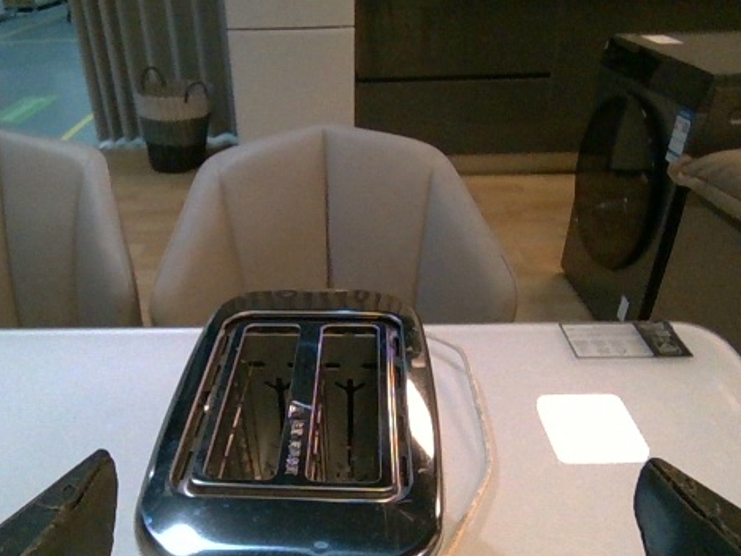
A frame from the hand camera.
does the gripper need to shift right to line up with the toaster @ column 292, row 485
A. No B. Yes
A.

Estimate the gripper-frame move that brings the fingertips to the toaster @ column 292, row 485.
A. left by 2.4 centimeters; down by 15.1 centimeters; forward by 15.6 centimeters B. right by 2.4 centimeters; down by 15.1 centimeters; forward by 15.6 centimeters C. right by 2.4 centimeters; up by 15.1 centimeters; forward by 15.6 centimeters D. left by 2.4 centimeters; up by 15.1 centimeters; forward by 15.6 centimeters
A.

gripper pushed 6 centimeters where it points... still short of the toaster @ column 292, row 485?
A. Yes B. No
A.

